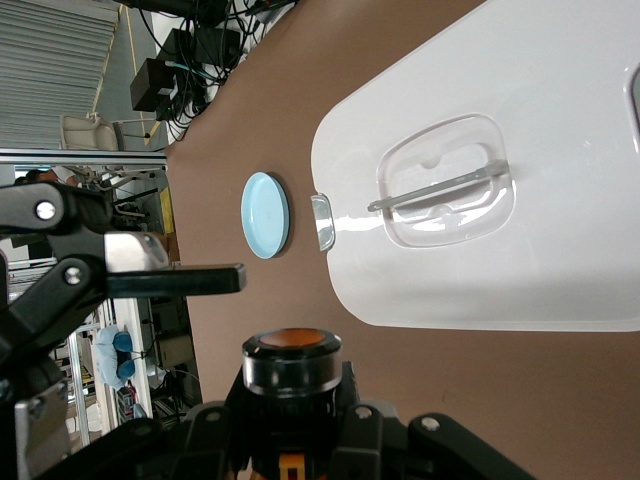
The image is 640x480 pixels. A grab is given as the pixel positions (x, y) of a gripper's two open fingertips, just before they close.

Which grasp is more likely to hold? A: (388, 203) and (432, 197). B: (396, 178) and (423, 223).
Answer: B

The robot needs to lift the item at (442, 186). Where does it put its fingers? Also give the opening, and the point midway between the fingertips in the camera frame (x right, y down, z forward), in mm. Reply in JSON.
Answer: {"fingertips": [[425, 179], [432, 212]], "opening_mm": 28, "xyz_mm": [88, -38, 319]}

